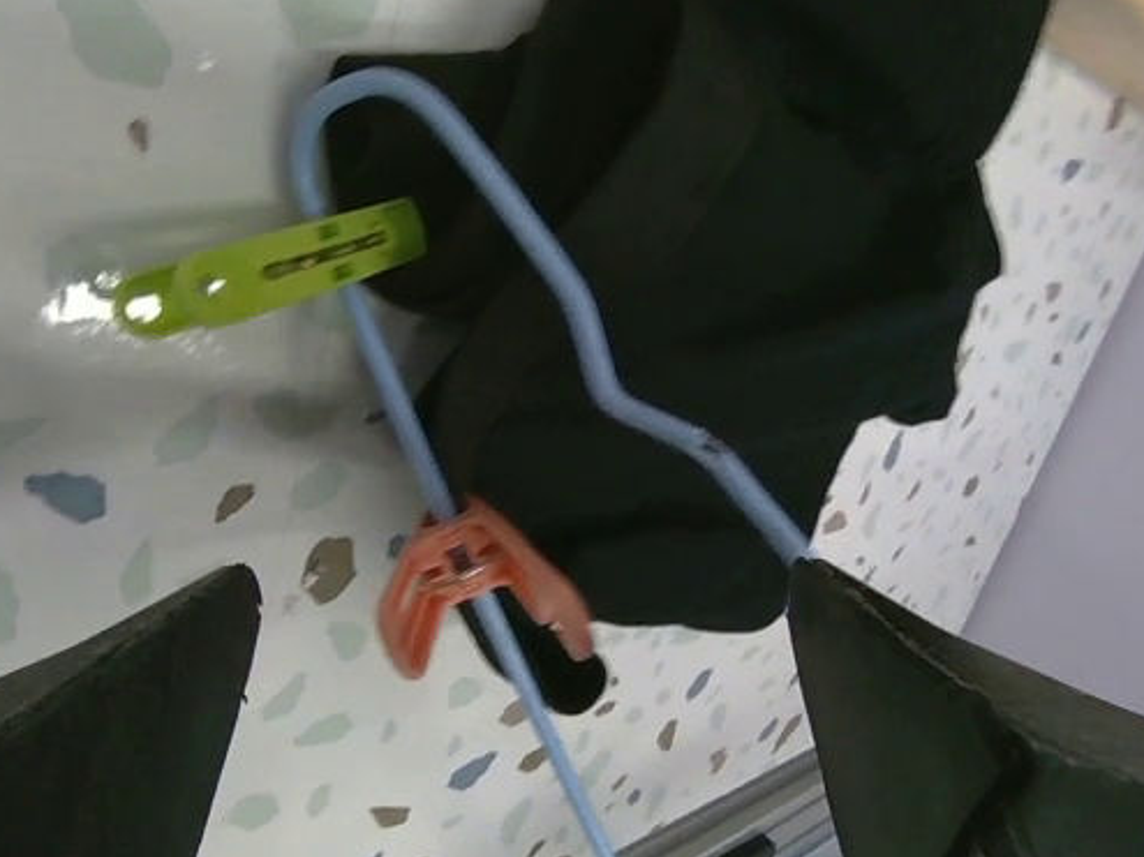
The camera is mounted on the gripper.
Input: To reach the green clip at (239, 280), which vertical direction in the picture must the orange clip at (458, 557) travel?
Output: Up.
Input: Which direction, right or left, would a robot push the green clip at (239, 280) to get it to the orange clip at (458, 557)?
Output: Right.
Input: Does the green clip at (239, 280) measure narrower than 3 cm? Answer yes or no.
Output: Yes.
